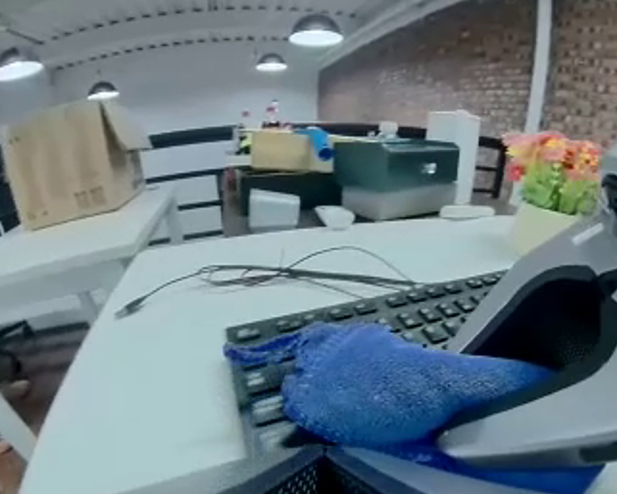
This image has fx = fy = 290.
<question>What's the range from the camera to the surface at (314, 339)?</question>
<answer>That's 13.9 cm.</answer>
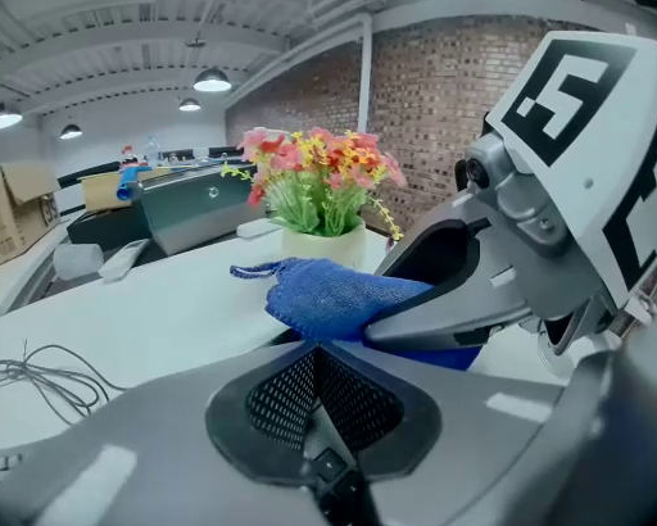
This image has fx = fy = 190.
<question>What's the range from the camera to the surface at (457, 121)?</question>
<answer>That's 124.2 cm.</answer>
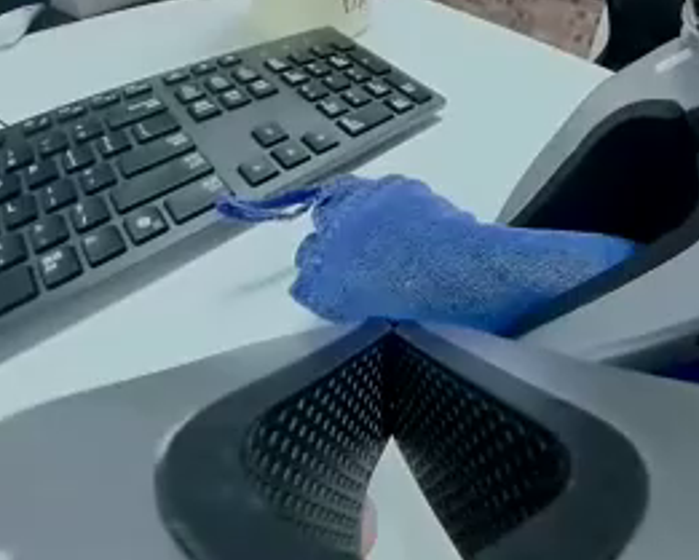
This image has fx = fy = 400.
<question>What's the range from the camera to the surface at (140, 68)?</question>
<answer>That's 27.5 cm.</answer>
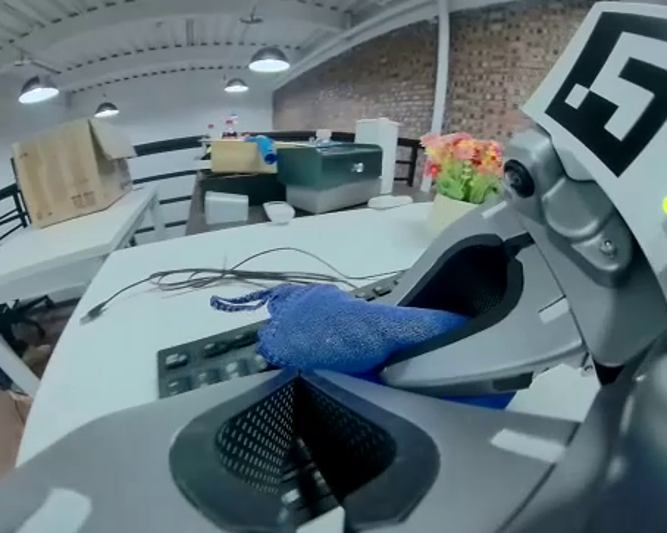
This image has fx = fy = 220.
<question>What's the range from the camera to the surface at (171, 110)?</question>
<answer>That's 325.3 cm.</answer>
